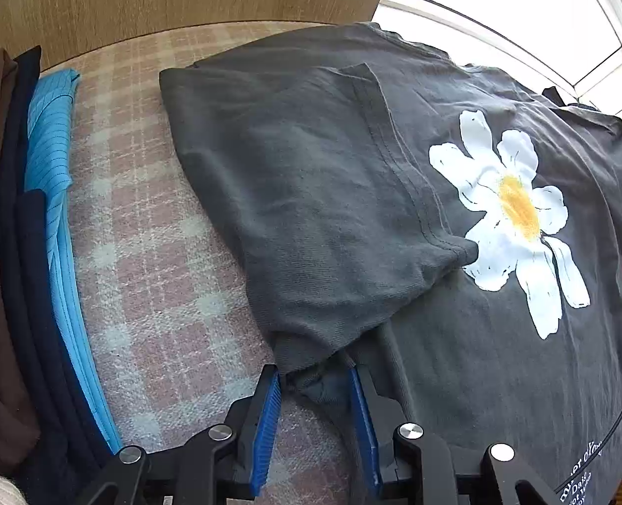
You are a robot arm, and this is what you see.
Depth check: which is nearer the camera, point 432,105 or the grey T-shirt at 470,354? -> The grey T-shirt at 470,354
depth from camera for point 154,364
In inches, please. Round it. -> ~5 in
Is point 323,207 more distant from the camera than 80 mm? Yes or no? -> Yes
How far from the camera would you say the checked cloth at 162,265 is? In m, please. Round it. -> ~0.14 m
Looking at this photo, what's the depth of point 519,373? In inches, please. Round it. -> ~6 in
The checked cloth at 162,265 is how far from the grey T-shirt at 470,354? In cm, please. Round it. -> ~17 cm
